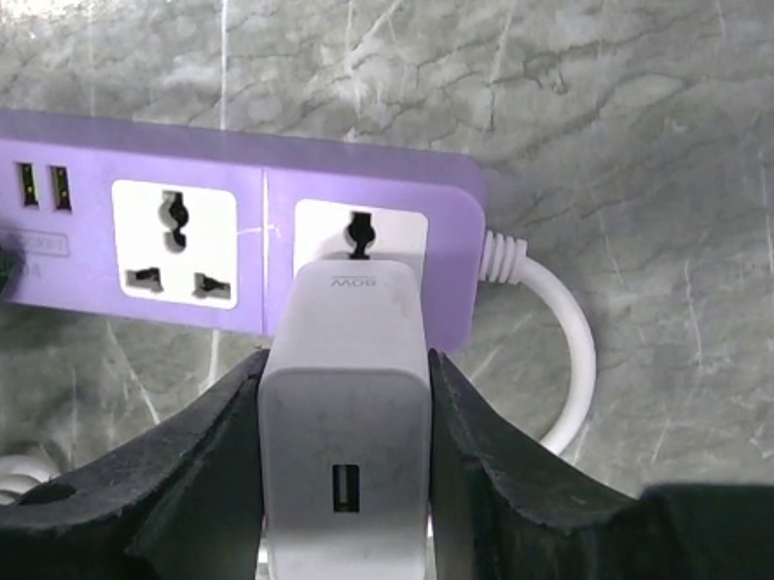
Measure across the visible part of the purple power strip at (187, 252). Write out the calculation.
True span ≈ 5.4 cm
Endpoints: (180, 322), (200, 129)
Span in pixels = √((200 - 180)² + (322 - 129)²) = 194 px
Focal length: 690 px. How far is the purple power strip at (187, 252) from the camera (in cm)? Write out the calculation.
Depth = focal length · true span / span in pixels = 690 · 5.4 / 194 = 19.2 cm
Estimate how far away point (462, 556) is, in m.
0.082
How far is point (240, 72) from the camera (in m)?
0.193
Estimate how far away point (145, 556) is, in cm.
6.5
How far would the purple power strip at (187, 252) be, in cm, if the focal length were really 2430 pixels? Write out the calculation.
Depth = focal length · true span / span in pixels = 2430 · 5.4 / 194 = 67.6 cm
